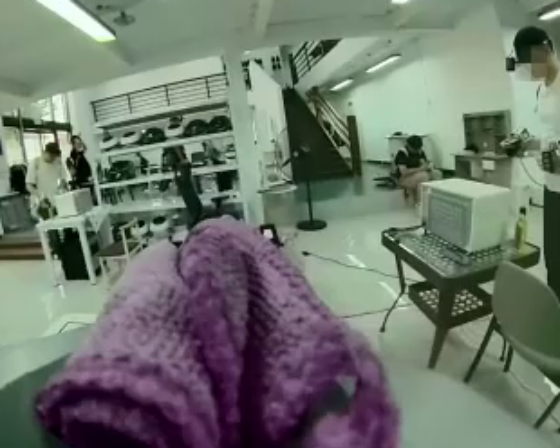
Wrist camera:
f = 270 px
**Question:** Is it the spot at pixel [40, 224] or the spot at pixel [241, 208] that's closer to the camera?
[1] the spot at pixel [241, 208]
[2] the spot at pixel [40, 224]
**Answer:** 2

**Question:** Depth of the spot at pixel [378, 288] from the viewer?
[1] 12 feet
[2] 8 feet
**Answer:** 2

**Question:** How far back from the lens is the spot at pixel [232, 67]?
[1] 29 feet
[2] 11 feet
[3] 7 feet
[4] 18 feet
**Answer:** 2

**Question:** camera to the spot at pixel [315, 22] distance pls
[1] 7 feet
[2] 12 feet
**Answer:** 2

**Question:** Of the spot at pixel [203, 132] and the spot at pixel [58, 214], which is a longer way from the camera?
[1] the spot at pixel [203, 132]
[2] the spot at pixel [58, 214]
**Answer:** 1

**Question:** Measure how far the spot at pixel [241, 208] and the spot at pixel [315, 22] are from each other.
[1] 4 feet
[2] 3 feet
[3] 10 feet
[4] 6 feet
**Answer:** 3

